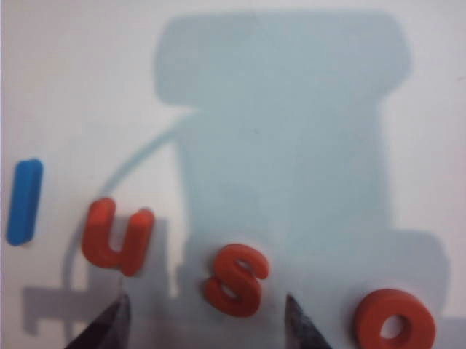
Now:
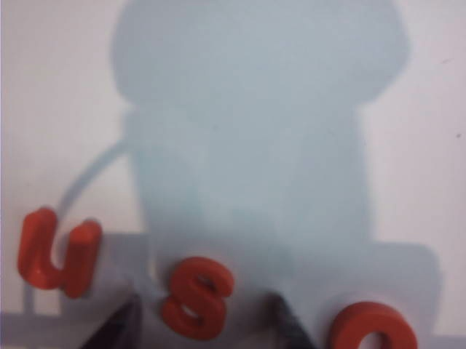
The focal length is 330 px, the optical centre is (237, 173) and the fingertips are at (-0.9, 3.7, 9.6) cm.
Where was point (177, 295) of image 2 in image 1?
[219, 276]
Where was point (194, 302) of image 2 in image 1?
[234, 283]
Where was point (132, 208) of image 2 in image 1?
[180, 199]
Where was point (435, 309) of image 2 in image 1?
[446, 293]
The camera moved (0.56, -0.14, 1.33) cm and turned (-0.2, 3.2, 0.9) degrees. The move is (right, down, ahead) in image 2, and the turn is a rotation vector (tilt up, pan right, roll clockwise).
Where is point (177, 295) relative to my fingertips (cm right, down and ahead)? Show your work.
In image 1: (219, 276)
Lens distortion: small
Without the rotation = (219, 276) rotated by (0.2, -3.2, -0.9) degrees = (202, 276)
Shift in x = 202 - 177 = 25 px
Pixels from centre = 202 - 237 = -35 px
Depth = (focal length * move right - pixels from centre * move ahead) / shift = (330 * 0.56 - (-35) * 1.33) / 25 = (184.8 - (-46.55)) / 25 = 231.35 / 25 = 9.3 cm
Right of the camera = (x - centre x) * depth / focal length = (177 - 237) * 9.3 / 330 = -1.7 cm
Down from the camera = (y - centre y) * depth / focal length = (295 - 173) * 9.3 / 330 = 3.4 cm
From the fingertips = (right, down, depth) - fingertips = (-1.7, 3.4, 9.3) - (-0.9, 3.7, 9.6) = (-0.8, -0.3, -0.3) cm
Between the fingers? yes
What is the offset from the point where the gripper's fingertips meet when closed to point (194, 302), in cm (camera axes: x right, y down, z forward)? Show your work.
In image 1: (234, 283)
Lens distortion: small
Without the rotation = (234, 283) rotated by (0.2, -3.2, -0.9) degrees = (217, 282)
Shift in x = 217 - 194 = 23 px
Pixels from centre = 217 - 237 = -20 px
Depth = (focal length * move right - pixels from centre * move ahead) / shift = (330 * 0.56 - (-20) * 1.33) / 23 = (184.8 - (-26.6)) / 23 = 211.4 / 23 = 9.2 cm
Right of the camera = (x - centre x) * depth / focal length = (194 - 237) * 9.2 / 330 = -1.2 cm
Down from the camera = (y - centre y) * depth / focal length = (302 - 173) * 9.2 / 330 = 3.6 cm
From the fingertips = (right, down, depth) - fingertips = (-1.2, 3.6, 9.2) - (-0.9, 3.7, 9.6) = (-0.3, -0.1, -0.4) cm
Between the fingers? yes
